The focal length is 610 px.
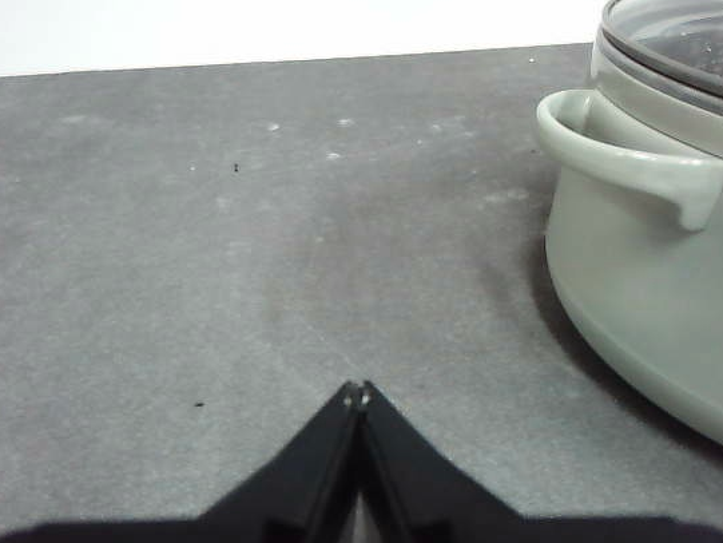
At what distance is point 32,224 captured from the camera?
407 millimetres

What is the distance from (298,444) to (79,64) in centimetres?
71.2

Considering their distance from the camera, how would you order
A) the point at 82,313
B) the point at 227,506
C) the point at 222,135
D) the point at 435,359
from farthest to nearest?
the point at 222,135 > the point at 82,313 > the point at 435,359 > the point at 227,506

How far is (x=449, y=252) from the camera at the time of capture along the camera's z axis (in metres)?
0.372

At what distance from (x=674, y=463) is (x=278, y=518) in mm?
219

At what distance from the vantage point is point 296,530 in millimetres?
69

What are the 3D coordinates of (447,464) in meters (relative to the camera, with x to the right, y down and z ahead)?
(0.013, 0.030, 0.093)

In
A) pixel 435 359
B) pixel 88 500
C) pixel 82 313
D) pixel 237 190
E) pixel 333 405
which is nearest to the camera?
pixel 333 405

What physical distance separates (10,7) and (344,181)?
18.04 inches

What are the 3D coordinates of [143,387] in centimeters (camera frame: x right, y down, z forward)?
(-10.1, 5.4, 28.1)

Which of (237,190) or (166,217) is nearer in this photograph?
(166,217)

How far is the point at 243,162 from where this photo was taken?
1.579 feet

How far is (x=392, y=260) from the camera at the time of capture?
36.6cm

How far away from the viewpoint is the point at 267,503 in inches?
3.19

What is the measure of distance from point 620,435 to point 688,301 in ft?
0.237

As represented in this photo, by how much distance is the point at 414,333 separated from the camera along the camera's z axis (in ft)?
1.017

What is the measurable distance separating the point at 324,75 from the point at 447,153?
23.4 cm

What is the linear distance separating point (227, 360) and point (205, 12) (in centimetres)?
51.4

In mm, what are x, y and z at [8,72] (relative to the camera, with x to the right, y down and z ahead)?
(-393, -221, 680)

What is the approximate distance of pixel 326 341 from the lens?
1.004ft

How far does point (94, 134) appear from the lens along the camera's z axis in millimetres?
534

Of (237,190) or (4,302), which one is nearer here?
(4,302)

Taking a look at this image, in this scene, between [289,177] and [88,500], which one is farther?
[289,177]
